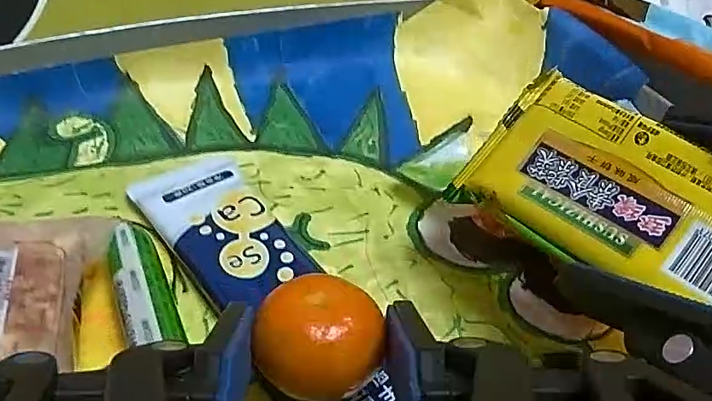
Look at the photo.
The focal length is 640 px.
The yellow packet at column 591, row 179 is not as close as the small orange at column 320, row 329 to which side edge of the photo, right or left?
left
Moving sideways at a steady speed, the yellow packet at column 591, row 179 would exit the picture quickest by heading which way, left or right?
right
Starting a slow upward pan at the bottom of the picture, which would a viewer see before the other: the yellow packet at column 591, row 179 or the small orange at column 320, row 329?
the small orange
